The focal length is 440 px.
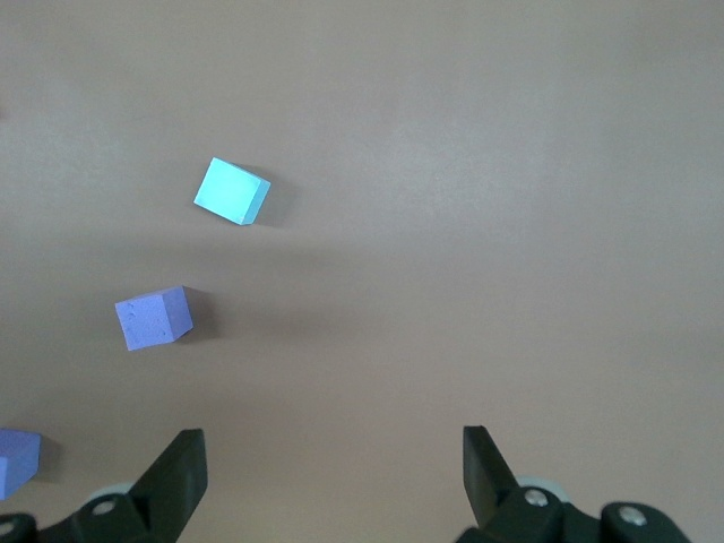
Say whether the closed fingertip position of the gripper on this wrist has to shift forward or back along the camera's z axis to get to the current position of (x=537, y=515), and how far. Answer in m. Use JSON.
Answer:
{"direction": "back", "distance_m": 0.066}

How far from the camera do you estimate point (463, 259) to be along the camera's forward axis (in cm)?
58.0

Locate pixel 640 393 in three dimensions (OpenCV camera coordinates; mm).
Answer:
(388, 169, 610)

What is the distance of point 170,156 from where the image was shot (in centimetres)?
55.9

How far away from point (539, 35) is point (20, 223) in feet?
2.318

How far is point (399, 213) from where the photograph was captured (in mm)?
570

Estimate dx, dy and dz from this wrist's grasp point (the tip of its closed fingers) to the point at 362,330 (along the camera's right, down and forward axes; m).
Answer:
(0.008, 0.018, 0.431)

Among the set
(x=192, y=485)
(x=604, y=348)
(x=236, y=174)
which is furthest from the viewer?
(x=604, y=348)

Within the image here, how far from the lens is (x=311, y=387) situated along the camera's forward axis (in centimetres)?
60.8

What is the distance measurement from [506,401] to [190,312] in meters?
0.452

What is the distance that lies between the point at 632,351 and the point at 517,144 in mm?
327

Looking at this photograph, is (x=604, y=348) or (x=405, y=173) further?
(x=604, y=348)

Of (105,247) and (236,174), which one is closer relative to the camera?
(236,174)

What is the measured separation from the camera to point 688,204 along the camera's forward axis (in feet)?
1.866

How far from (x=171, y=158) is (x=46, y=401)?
38.6 centimetres

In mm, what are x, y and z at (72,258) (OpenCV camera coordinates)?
(-389, -20, 578)

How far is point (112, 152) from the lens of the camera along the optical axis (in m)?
0.557

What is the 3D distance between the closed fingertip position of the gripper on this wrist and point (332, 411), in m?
0.471

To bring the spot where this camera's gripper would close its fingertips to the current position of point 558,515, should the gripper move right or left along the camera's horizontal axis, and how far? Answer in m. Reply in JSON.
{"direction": "right", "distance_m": 0.055}

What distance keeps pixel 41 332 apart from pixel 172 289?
21.1cm

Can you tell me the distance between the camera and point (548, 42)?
0.538m

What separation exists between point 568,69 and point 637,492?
1.972ft

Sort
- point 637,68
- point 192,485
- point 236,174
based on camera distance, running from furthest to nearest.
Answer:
point 637,68, point 236,174, point 192,485

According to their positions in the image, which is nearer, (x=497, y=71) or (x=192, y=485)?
(x=192, y=485)

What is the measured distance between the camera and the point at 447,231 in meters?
0.574

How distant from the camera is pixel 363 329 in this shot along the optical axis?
0.595m

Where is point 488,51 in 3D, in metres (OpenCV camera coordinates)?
(0.153, -0.275, 0.539)
